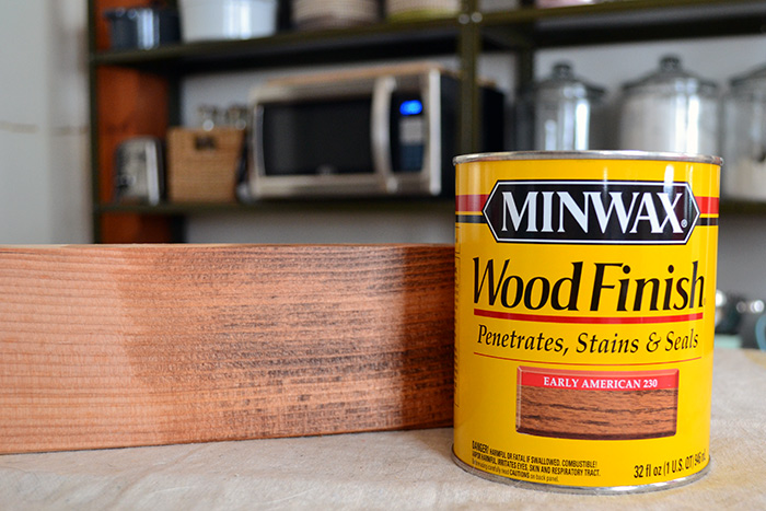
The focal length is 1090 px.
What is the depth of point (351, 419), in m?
0.47
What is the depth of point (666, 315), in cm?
42.3
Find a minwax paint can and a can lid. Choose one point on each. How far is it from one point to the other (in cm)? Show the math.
Minwax paint can: at (584, 318), depth ≈ 42.0 cm
Can lid: at (588, 155), depth ≈ 41.6 cm
Difference in the image plane ≈ 6.3 cm
Depth difference = 42.0 - 41.6 = 0.4 cm
Total distance = sqrt(difference in the image plane^2 + depth difference^2) = sqrt(6.3^2 + 0.4^2) = 6.3 cm
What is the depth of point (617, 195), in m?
0.42
